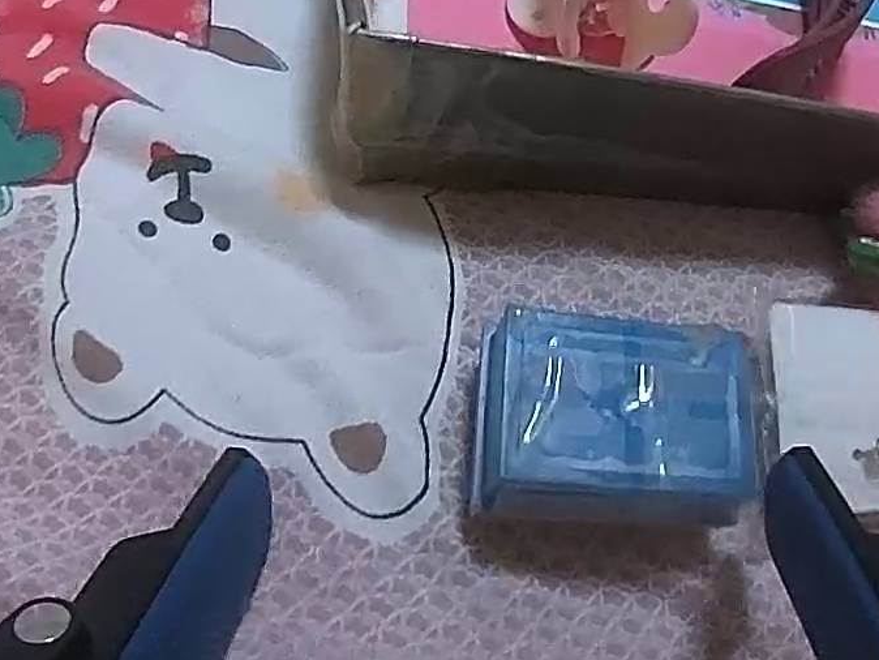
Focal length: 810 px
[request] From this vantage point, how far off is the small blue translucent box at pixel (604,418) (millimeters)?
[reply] about 117 mm
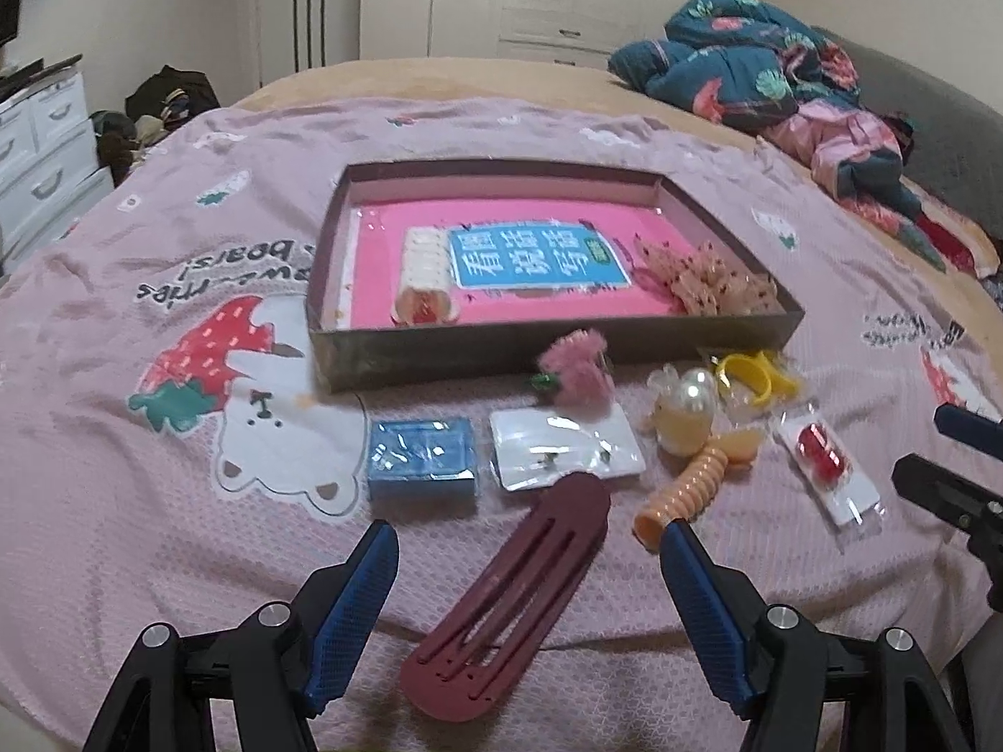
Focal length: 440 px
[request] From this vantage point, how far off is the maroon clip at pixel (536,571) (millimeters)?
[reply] about 153 mm
